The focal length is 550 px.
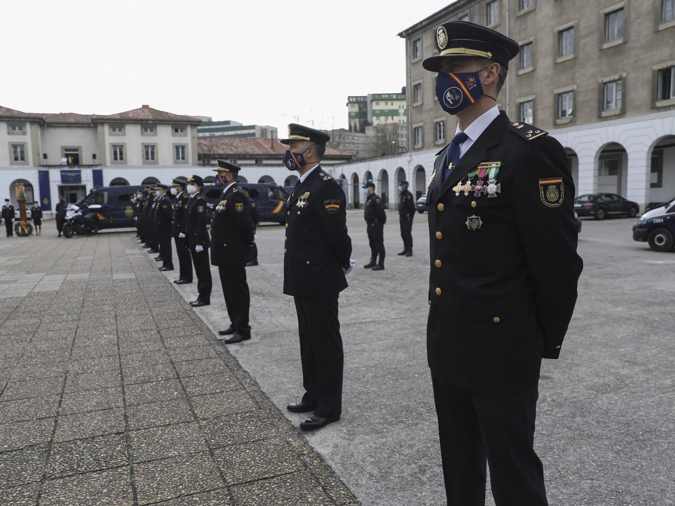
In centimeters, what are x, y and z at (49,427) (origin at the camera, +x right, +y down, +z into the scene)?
(-201, 122, 379)

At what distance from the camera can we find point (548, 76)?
32.8 meters

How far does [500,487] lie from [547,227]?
97 centimetres

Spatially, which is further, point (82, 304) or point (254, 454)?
point (82, 304)

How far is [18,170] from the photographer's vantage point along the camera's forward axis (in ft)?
166

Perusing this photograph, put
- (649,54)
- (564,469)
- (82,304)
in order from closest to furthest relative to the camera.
(564,469) → (82,304) → (649,54)

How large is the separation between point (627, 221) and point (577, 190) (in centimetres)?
651

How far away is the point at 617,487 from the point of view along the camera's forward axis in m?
2.91

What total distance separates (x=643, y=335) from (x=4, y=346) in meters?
6.82

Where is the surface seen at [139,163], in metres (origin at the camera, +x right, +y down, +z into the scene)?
(-19.86, -8.97, 54.98)

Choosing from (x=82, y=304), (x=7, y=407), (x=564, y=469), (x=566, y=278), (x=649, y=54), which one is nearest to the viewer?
(x=566, y=278)

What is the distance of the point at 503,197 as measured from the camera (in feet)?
6.51

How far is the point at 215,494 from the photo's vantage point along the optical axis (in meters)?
2.89

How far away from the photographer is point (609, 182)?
34.9 metres

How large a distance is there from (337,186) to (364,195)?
161ft

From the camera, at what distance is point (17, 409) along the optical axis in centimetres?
412

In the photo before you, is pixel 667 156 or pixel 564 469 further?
pixel 667 156

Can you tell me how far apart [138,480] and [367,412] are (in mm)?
1632

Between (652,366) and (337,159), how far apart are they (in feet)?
206

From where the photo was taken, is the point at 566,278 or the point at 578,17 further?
the point at 578,17

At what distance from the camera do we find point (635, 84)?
2807cm

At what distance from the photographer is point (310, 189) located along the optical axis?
4.08 meters

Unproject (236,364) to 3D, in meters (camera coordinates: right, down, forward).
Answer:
(-0.95, 1.05, 5.18)
